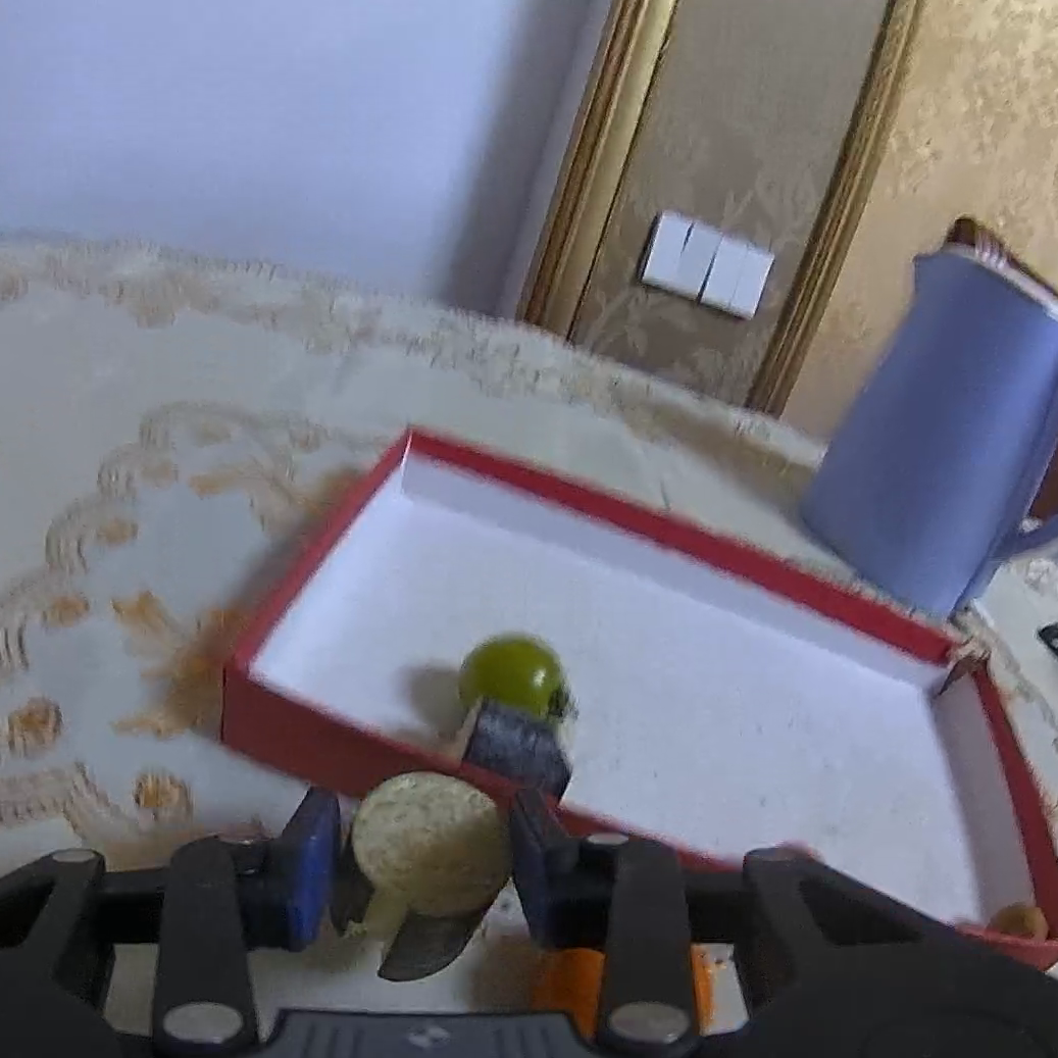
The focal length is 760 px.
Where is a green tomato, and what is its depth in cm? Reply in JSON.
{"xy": [513, 667], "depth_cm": 22.9}
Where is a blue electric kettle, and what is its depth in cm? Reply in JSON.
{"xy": [921, 492], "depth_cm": 40.0}
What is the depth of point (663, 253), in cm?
81.2
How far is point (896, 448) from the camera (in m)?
0.408
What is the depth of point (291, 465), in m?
0.354
